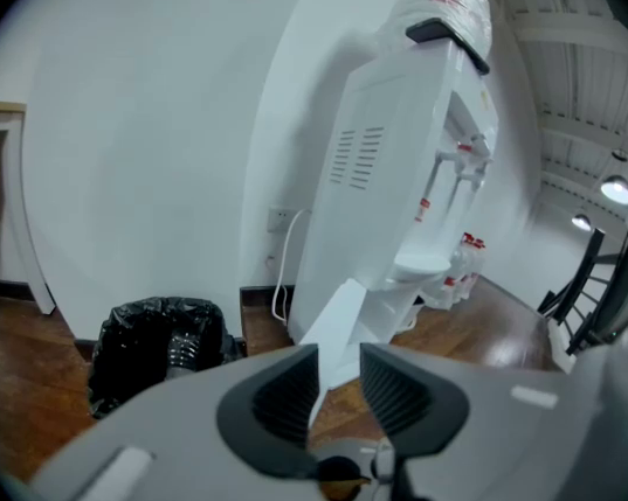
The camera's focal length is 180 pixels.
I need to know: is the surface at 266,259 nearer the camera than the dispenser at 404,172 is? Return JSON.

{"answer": false}

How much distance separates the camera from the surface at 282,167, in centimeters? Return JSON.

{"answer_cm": 52.2}

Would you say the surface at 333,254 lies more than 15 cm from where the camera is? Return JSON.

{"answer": true}

